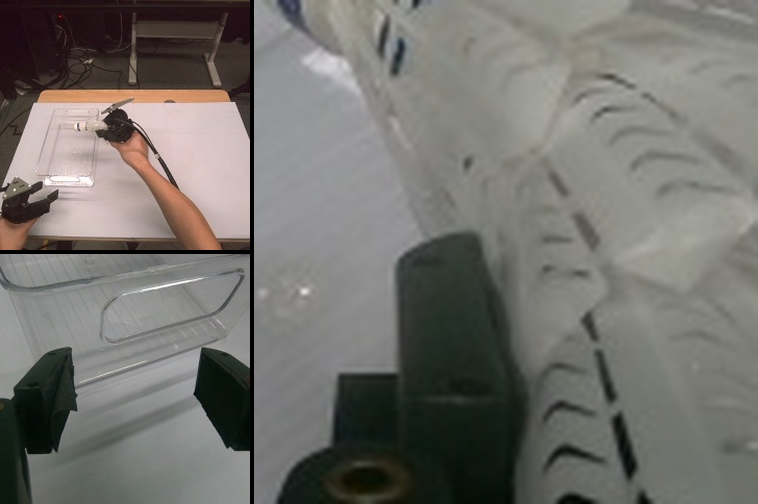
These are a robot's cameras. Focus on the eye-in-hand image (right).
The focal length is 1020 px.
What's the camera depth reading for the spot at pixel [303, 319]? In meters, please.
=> Depth: 0.229 m.
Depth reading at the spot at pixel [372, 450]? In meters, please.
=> Depth: 0.075 m.
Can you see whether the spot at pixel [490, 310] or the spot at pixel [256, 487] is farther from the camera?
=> Farther: the spot at pixel [256, 487]
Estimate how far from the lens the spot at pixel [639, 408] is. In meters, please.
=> 0.080 m from the camera.
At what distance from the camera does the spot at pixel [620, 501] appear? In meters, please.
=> Maybe 0.074 m.
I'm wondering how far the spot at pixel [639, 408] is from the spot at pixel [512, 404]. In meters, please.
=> Around 0.010 m, point to point.
